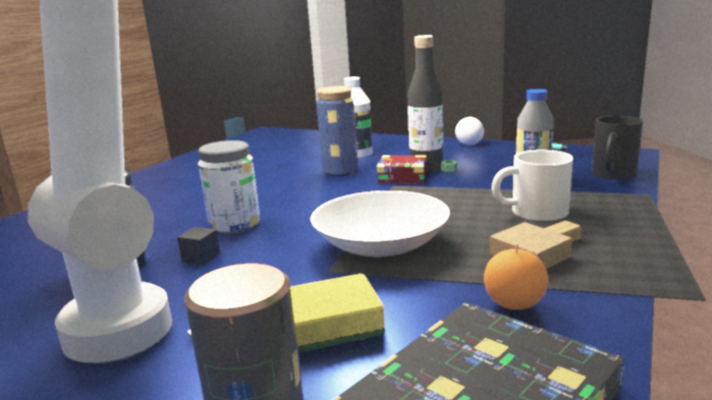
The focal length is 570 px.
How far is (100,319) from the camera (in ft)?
1.735

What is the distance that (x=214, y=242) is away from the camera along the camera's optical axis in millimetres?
726

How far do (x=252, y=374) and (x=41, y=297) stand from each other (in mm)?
384

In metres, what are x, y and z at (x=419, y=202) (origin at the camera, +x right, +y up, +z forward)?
(0.086, -0.003, 0.773)

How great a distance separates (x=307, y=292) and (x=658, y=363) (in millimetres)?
1499

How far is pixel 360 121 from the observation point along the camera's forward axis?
3.686ft

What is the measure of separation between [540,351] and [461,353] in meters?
0.062

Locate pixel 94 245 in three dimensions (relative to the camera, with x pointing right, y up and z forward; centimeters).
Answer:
(-22.0, -3.8, 49.1)

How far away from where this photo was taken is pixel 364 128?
1132 millimetres

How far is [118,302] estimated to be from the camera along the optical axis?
0.530m

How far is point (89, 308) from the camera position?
1.725 ft

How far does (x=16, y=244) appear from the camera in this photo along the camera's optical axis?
0.815m

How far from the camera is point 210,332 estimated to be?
0.385 m

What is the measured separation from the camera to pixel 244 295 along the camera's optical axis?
395 mm

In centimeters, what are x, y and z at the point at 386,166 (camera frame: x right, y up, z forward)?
(5.1, 5.7, 96.0)
